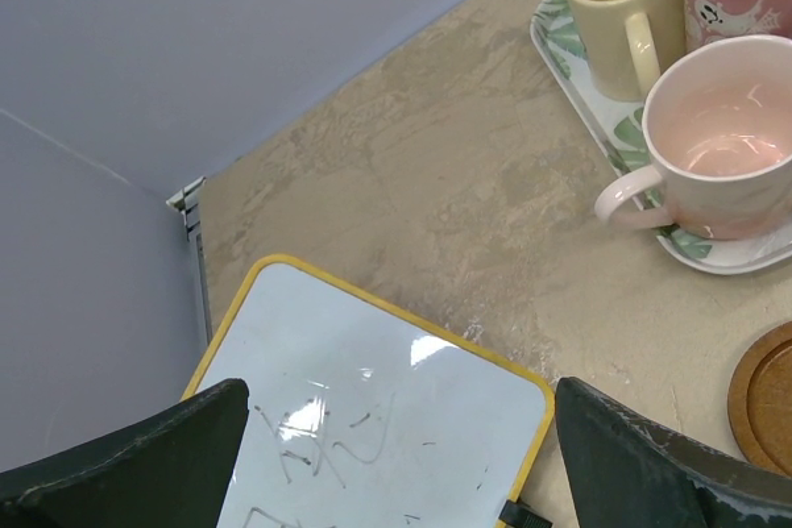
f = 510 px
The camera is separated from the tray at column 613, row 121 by 15.6 inches.
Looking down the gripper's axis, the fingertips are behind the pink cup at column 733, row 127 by 8.8 inches.
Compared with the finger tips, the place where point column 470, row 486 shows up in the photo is lower.
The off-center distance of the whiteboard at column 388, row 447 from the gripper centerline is 0.6 inches to the left.
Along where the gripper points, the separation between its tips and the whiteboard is 2.6 inches.
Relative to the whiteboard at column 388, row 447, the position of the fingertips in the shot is higher.
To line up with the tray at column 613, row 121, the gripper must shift right.
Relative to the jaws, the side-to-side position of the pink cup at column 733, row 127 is 8.2 inches to the right.
